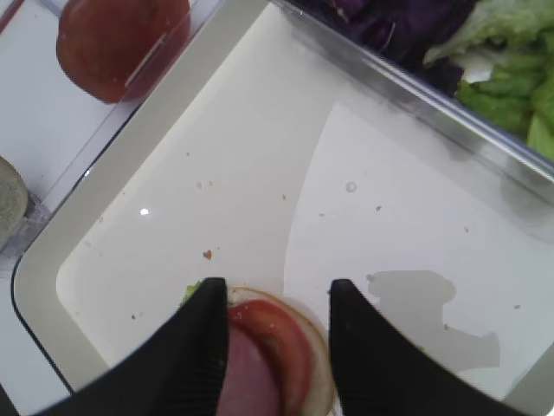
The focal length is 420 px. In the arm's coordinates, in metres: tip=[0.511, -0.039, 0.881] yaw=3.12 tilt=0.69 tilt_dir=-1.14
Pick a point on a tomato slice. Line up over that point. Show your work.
Tomato slice: at (280, 337)
Spot straight below the gripper: (346, 303)
Offset right in the picture ≈ -0.029 m
Offset up in the picture ≈ -0.016 m
Picture right, in the arm's axes = (cos(yaw), sin(yaw)) = (cos(3.12), sin(3.12)) = (-1.000, 0.022)
Picture up, in the arm's axes = (-sin(yaw), cos(yaw)) = (-0.022, -1.000)
Move = offset right × picture right + offset up × picture up = -0.029 × (-1.000, 0.022) + (-0.016) × (-0.022, -1.000) = (0.029, 0.015) m
Goal = tip + move = (0.511, -0.039) + (0.029, 0.015) = (0.540, -0.024) m
Length of the move = √(0.029² + 0.015²) = 0.033 m
Lined up already (within 0.02 m)? 0.033 ≥ 0.02, so no
